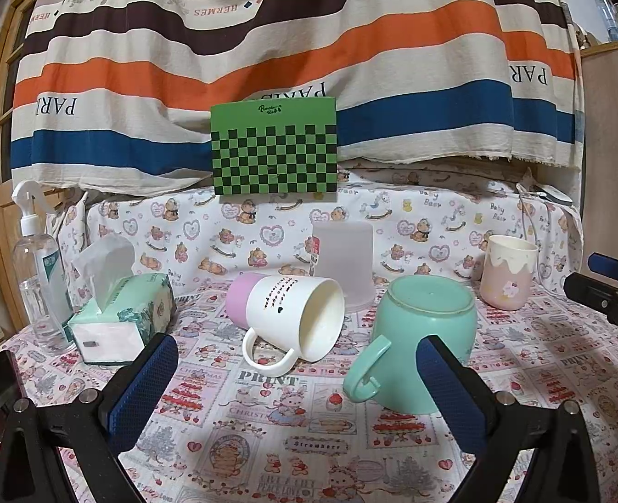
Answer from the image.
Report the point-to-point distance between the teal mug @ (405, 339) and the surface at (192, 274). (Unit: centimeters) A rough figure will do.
37 cm
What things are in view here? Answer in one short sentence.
There are mugs and cups, a tissue box, a spray bottle, a green and black checkered item, patterned cloths and two black gripper fingers with blue pads.
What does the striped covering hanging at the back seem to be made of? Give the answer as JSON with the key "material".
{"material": "fabric"}
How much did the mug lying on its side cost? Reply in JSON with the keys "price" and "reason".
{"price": null, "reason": "The photo doesn't show what the mug cost, so I can't tell."}
